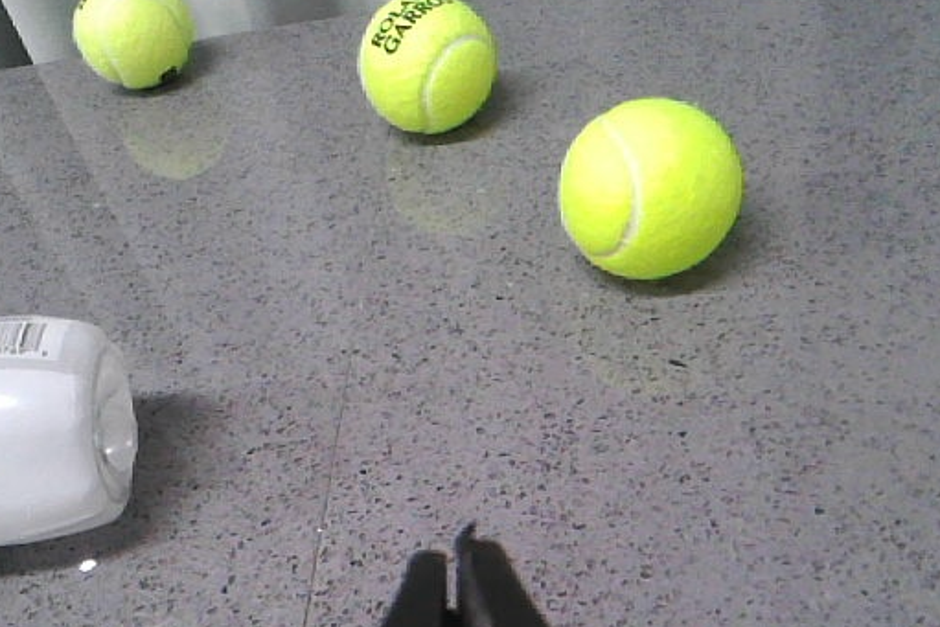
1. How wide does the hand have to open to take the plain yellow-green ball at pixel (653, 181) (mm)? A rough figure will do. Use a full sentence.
The physical width of the plain yellow-green ball at pixel (653, 181) comes out to 66 mm.
